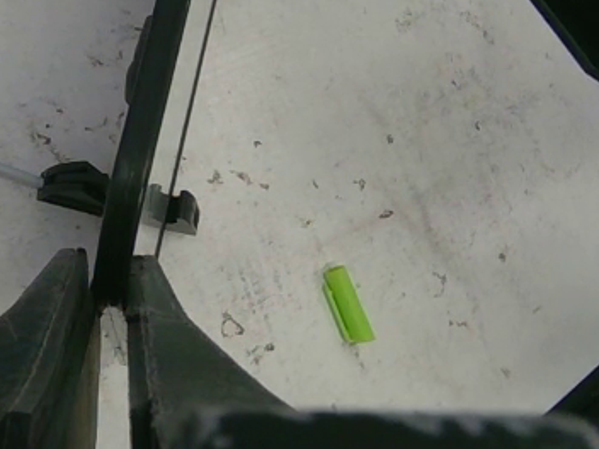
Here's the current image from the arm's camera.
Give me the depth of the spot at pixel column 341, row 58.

approximately 430 millimetres

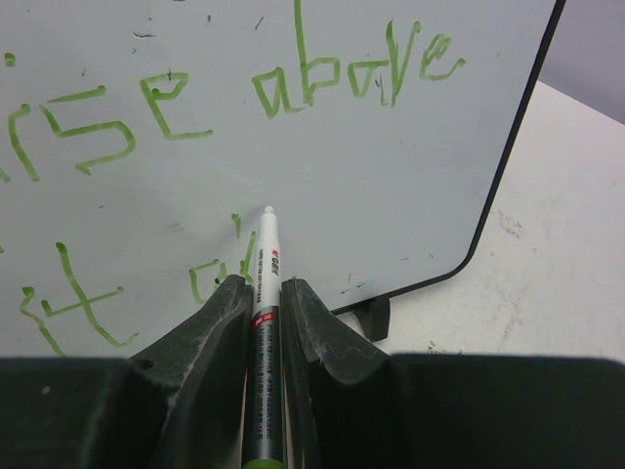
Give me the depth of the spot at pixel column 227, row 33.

approximately 140 millimetres

